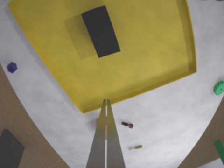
The left/right gap between the gripper fingers and the battery seen at <135, 147> measures 3.8 inches right.
The lateral move that lines the hand up with the bolt seen at <128, 124> is 2.2 inches right.
The tray seen at <123, 73> is positioned to the gripper's right.
